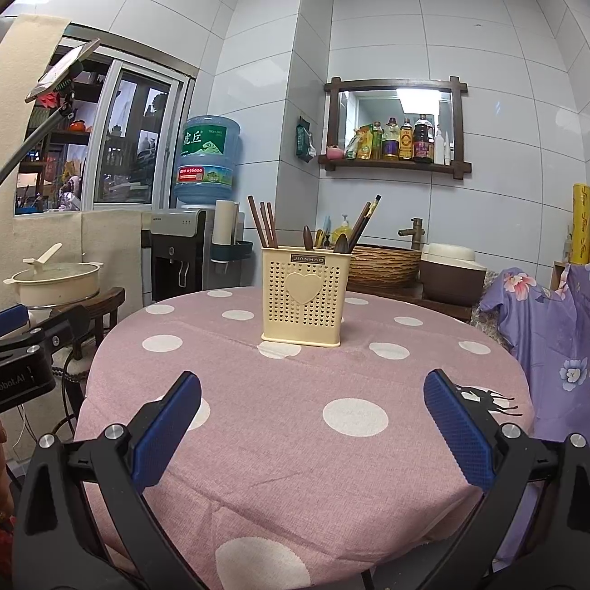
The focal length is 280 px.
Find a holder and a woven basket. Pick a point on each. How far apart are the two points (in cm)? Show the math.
Holder: at (305, 283), depth ~ 43.5 cm
Woven basket: at (375, 265), depth ~ 95.4 cm
Offset in the image plane ~ 24.5 cm
Depth offset = 95.4 - 43.5 = 51.9 cm
Straight-line distance = sqrt(offset in the image plane**2 + depth offset**2) = sqrt(24.5**2 + 51.9**2) = 57.4 cm
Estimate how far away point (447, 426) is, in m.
0.09
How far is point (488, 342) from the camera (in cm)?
50.1
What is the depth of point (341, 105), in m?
1.28
